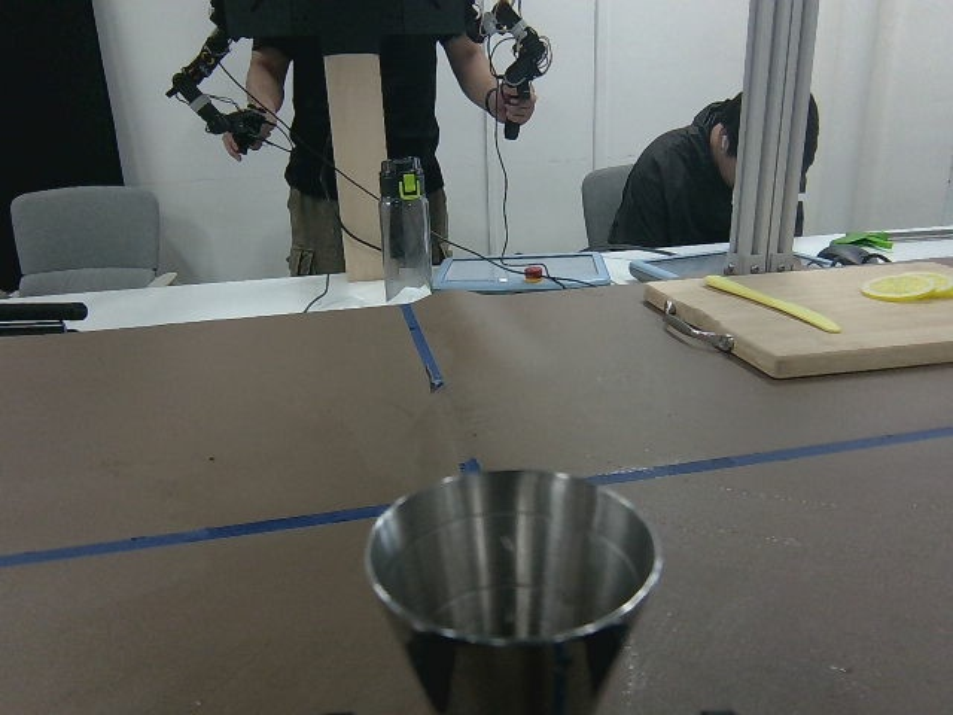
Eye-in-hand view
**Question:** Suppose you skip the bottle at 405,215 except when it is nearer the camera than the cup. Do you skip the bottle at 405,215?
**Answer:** yes

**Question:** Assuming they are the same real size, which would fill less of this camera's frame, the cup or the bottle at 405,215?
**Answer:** the bottle

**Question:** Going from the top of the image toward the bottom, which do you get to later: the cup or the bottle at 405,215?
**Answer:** the cup

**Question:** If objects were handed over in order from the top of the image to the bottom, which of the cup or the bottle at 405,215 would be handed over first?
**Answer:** the bottle

